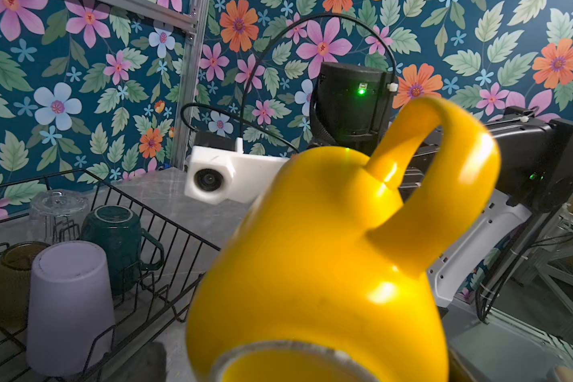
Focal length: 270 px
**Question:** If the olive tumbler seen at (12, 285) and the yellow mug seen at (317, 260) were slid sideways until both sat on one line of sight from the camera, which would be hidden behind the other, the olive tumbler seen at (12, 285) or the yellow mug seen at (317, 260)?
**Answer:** the olive tumbler

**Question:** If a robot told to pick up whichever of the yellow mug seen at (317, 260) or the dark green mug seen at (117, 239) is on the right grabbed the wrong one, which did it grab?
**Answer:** the dark green mug

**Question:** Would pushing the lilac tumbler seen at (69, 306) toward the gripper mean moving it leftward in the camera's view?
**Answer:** no

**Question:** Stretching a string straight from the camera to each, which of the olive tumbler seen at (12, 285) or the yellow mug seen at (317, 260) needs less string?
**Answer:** the yellow mug

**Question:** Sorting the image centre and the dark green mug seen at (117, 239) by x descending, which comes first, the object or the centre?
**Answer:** the centre

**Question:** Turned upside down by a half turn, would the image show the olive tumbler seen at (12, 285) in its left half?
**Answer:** no

